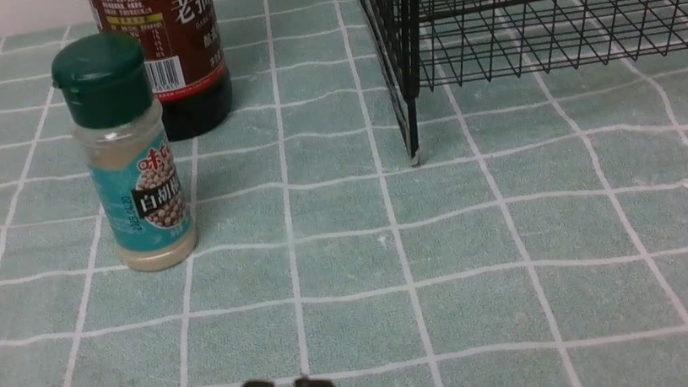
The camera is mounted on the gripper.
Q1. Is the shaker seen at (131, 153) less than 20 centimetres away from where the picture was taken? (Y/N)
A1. N

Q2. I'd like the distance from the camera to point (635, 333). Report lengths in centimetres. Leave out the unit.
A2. 29.6

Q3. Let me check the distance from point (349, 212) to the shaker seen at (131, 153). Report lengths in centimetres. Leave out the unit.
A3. 11.0

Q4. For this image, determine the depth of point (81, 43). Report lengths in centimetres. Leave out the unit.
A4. 30.2

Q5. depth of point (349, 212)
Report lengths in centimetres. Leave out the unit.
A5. 36.4

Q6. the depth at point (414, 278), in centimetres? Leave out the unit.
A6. 32.6

